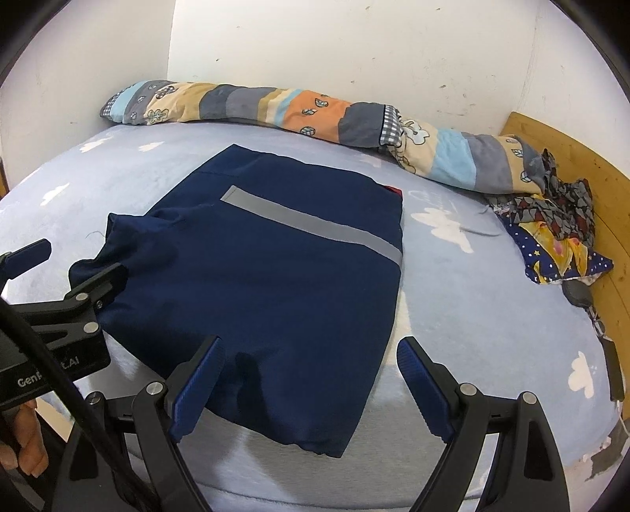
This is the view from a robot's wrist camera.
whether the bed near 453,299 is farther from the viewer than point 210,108 No
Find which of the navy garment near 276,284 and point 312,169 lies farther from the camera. point 312,169
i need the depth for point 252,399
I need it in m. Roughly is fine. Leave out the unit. 0.13
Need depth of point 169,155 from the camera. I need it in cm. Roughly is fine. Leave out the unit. 44
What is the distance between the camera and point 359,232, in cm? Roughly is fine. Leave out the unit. 25
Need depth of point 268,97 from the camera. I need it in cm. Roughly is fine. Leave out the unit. 58
